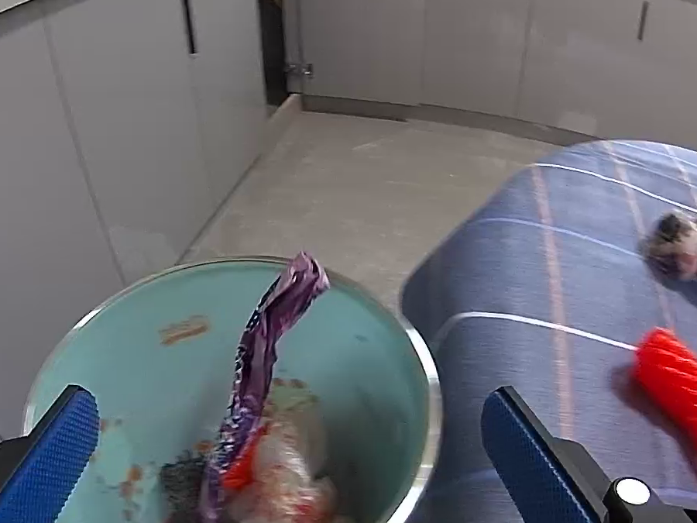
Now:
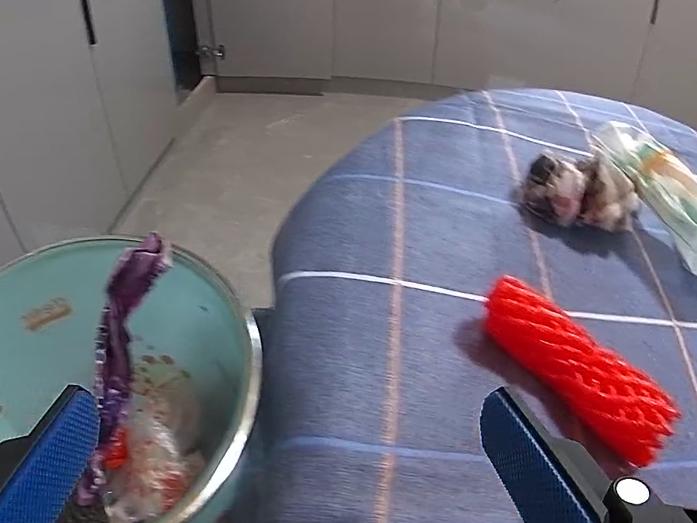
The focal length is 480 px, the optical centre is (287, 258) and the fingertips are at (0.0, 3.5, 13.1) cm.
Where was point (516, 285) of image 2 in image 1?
[668, 337]
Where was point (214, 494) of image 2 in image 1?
out of view
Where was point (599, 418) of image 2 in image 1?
out of view
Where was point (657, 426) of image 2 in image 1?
out of view
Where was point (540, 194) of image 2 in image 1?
[668, 250]
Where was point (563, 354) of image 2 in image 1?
out of view
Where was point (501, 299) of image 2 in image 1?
[654, 349]
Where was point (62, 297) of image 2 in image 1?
[201, 314]
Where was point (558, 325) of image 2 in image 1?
out of view
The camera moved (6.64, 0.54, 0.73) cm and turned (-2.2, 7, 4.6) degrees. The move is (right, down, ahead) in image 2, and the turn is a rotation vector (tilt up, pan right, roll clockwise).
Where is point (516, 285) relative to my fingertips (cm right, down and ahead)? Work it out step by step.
Same point in image 1: (668, 337)
Lens distortion: too large to triangulate
Depth by eye ≈ 19.6 cm
Right of the camera ≈ 10.2 cm
Down from the camera ≈ 1.2 cm
From the fingertips = (right, down, depth) - fingertips = (10.2, 1.2, 19.6) - (0.0, 3.5, 13.1) = (10.2, -2.3, 6.5) cm
Between the fingers? no
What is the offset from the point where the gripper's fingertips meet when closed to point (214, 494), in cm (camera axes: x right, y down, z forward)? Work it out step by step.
Same point in image 1: out of view, so can't triangulate
Depth by eye ≈ 18.1 cm
Right of the camera ≈ -3.1 cm
Down from the camera ≈ 9.9 cm
From the fingertips = (right, down, depth) - fingertips = (-3.1, 9.9, 18.1) - (0.0, 3.5, 13.1) = (-3.1, 6.4, 5.0) cm
Between the fingers? no
